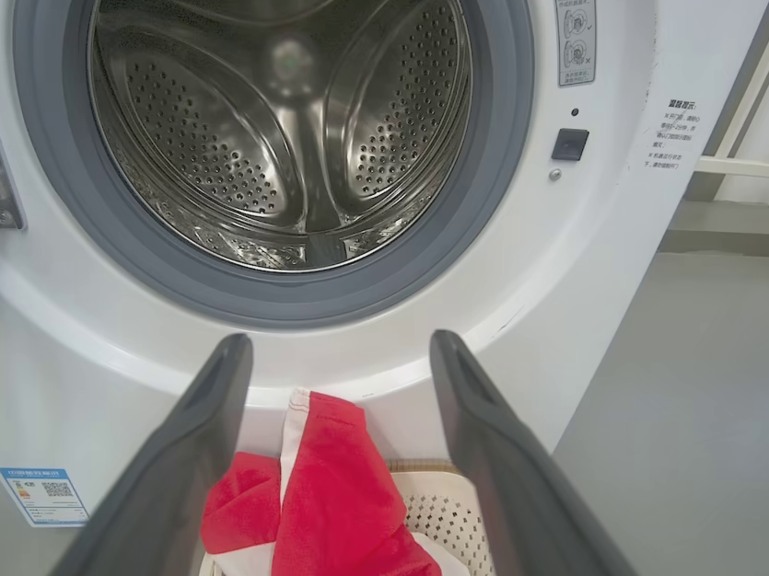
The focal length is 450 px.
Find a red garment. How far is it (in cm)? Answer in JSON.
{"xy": [350, 563], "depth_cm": 38.8}
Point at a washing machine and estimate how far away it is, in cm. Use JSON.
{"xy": [22, 243], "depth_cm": 33.1}
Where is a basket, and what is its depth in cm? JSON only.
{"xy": [436, 489], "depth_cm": 49.4}
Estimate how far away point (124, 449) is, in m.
0.441
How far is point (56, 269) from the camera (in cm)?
34.6
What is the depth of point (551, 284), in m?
0.373
